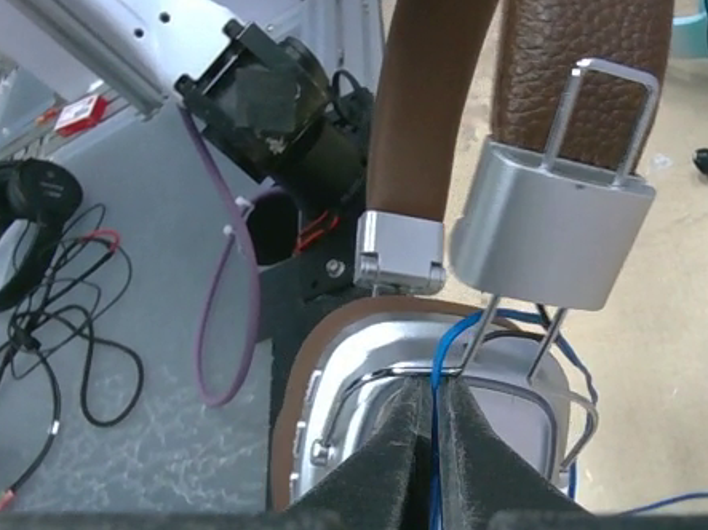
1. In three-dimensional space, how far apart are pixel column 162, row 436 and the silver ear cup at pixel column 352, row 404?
431 mm.
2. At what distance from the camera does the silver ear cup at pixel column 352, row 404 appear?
154 mm.
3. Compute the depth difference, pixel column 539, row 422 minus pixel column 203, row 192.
-535 mm.
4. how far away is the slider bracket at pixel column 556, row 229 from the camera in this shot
119 mm.
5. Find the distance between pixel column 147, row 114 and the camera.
835 mm.
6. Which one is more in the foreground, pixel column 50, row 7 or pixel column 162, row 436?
Pixel column 162, row 436.
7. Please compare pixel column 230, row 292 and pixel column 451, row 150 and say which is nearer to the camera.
Pixel column 451, row 150.
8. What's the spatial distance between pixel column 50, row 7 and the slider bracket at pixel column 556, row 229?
751 mm.
